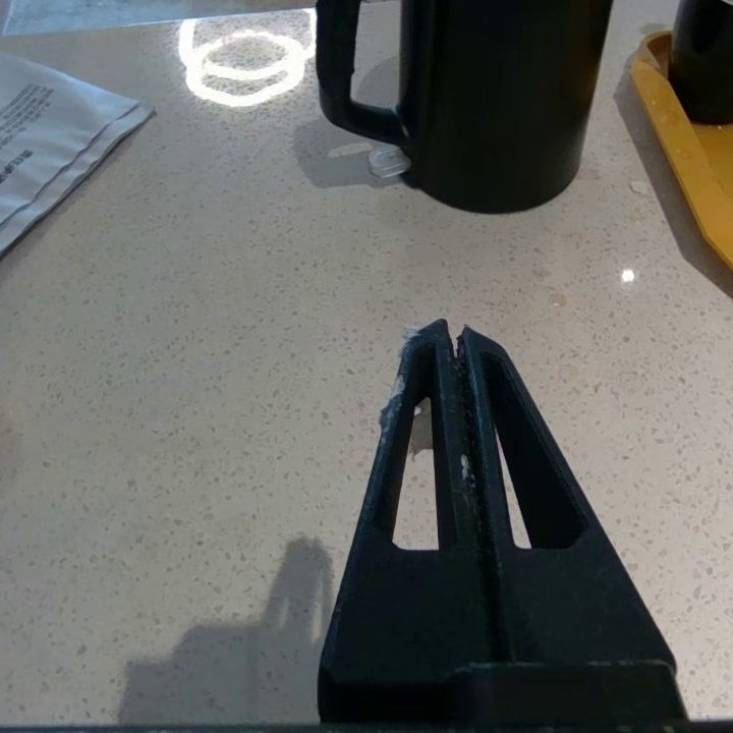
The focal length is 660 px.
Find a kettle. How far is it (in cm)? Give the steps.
Position in the image: (485, 123)
Edge pixels: (321, 106), (590, 106)
Span in pixels = 590 − 321 = 269 px
Real span ≈ 17.1 cm
Distance = focal length × real span / span in pixels = 660 × 17.1 / 269 = 42.0 cm
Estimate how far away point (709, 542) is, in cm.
35.0
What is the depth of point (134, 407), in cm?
39.5
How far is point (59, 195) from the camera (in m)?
0.48
